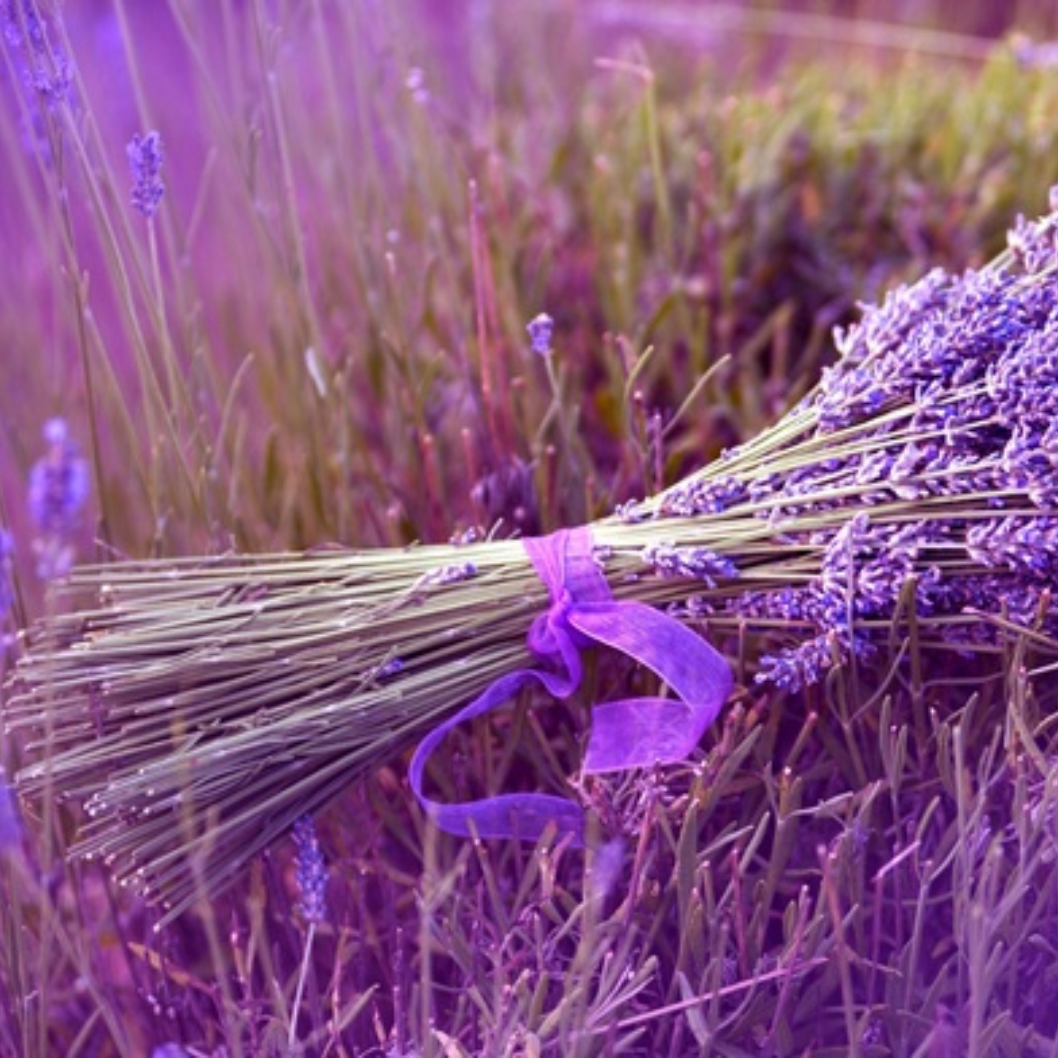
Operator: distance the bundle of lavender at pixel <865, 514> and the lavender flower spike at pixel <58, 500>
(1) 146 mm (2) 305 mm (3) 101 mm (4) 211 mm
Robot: (4)
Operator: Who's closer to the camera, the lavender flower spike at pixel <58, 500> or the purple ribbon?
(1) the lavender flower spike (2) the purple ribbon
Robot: (1)
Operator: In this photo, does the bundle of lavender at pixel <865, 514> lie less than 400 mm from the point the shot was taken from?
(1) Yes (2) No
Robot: (2)
